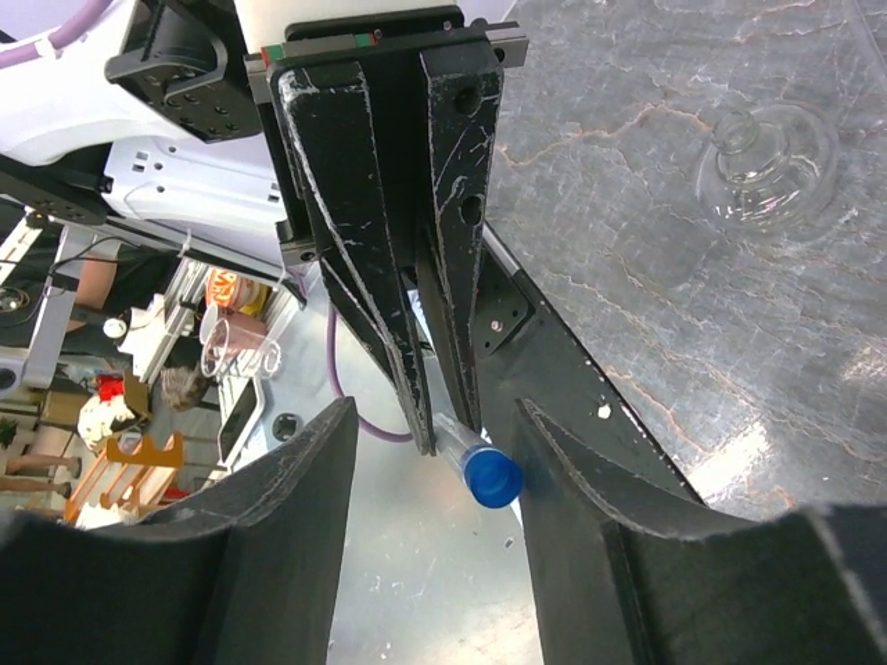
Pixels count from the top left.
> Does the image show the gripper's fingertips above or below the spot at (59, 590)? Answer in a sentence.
In the image, the gripper's fingertips are above the spot at (59, 590).
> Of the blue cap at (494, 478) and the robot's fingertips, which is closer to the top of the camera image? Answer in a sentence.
The robot's fingertips are nearer the top of the camera image than the blue cap at (494, 478).
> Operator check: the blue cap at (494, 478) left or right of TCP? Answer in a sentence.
Horizontally, the blue cap at (494, 478) is offset from the gripper to the right.
